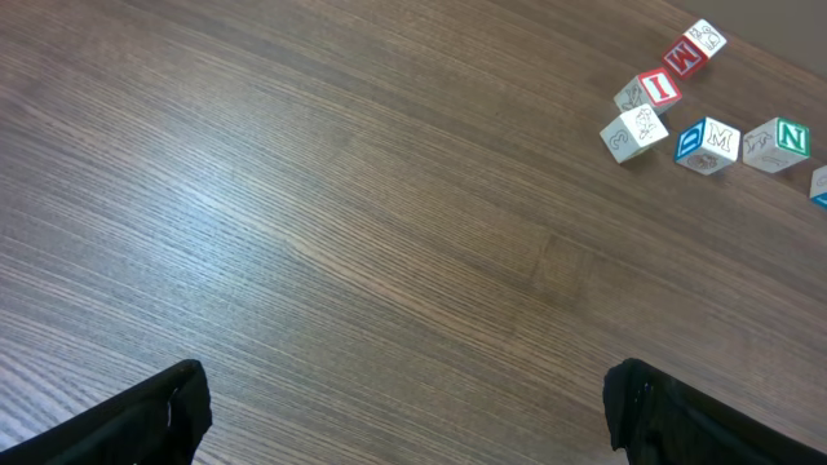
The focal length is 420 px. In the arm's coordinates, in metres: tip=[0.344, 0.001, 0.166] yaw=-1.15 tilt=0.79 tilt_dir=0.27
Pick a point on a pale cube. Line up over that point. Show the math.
Pale cube: pixel (636, 129)
Going straight down, the gripper lands at: (368, 375)
Error right in the picture ≈ 0.190 m
Error up in the picture ≈ 0.177 m
Picture right, in the arm's axes = (cos(yaw), sin(yaw)) = (cos(-1.15), sin(-1.15)) = (0.408, -0.913)
Picture up, in the arm's axes = (-sin(yaw), cos(yaw)) = (0.913, 0.408)
Move = error right · picture right + error up · picture up = 0.190 · (0.408, -0.913) + 0.177 · (0.913, 0.408) = (0.239, -0.101) m
Goal = tip + move = (0.344, 0.001) + (0.239, -0.101) = (0.583, -0.100) m
Distance to move = √(0.239² + (-0.101)²) = 0.259 m
Lined up already (within 0.02 m)? 0.259 ≥ 0.02, so no
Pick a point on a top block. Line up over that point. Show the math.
Top block: pixel (702, 40)
Going straight down, the gripper lands at: (368, 375)
Error right in the picture ≈ 0.265 m
Error up in the picture ≈ 0.270 m
Picture right, in the arm's axes = (cos(yaw), sin(yaw)) = (cos(-1.15), sin(-1.15)) = (0.408, -0.913)
Picture up, in the arm's axes = (-sin(yaw), cos(yaw)) = (0.913, 0.408)
Move = error right · picture right + error up · picture up = 0.265 · (0.408, -0.913) + 0.270 · (0.913, 0.408) = (0.355, -0.132) m
Goal = tip + move = (0.344, 0.001) + (0.355, -0.132) = (0.699, -0.131) m
Distance to move = √(0.355² + (-0.132)²) = 0.379 m
Lined up already (within 0.02 m)? 0.379 ≥ 0.02, so no
